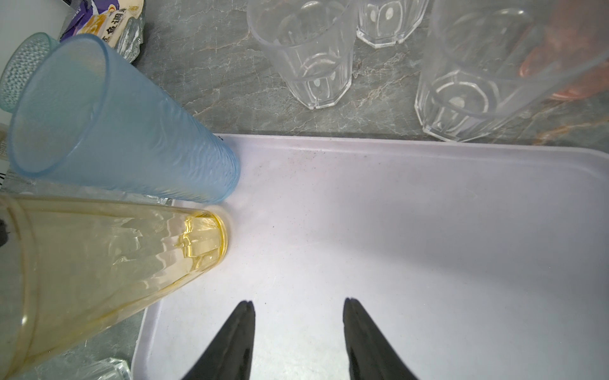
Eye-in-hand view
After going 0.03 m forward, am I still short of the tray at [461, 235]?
yes
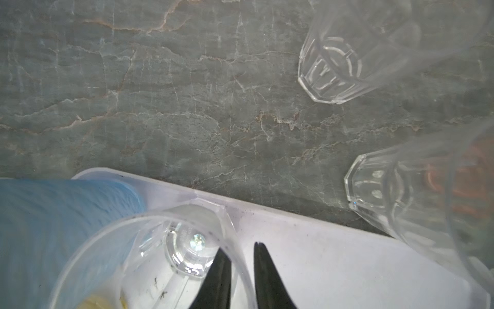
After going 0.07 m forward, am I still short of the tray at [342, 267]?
no
